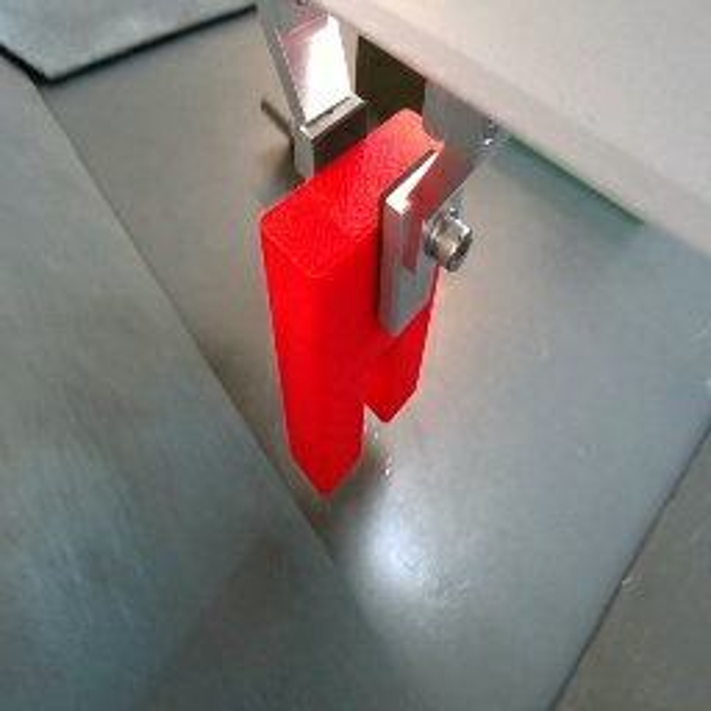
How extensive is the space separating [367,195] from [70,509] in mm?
120

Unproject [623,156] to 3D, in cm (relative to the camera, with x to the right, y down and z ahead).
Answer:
(3.9, -2.1, 6.0)

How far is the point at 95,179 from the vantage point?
0.332 meters

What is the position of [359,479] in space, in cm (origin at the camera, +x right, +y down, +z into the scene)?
(0.7, 5.0, 23.4)

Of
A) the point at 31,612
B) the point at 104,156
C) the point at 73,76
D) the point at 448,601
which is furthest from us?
the point at 73,76

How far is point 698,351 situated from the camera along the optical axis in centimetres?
28.8

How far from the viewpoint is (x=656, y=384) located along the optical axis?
0.273 m

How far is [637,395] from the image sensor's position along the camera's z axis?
26.9cm

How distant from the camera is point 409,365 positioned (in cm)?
19.8

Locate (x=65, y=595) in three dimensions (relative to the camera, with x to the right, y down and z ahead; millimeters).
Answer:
(-79, 51, 121)

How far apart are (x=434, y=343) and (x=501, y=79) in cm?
21.4

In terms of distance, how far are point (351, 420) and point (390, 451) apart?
0.232 feet

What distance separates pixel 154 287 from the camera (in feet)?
0.875

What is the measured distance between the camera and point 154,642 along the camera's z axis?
12.8 centimetres

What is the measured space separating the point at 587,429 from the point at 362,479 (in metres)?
0.138

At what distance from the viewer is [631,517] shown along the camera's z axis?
0.232 meters

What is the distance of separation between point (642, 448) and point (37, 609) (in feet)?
0.954

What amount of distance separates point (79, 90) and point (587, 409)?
0.453m

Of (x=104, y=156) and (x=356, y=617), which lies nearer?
(x=356, y=617)

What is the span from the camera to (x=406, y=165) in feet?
0.436

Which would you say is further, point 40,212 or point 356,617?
point 40,212

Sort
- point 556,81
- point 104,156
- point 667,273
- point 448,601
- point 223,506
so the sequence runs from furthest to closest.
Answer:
point 104,156 → point 667,273 → point 448,601 → point 223,506 → point 556,81

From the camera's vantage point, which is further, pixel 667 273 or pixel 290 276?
pixel 667 273
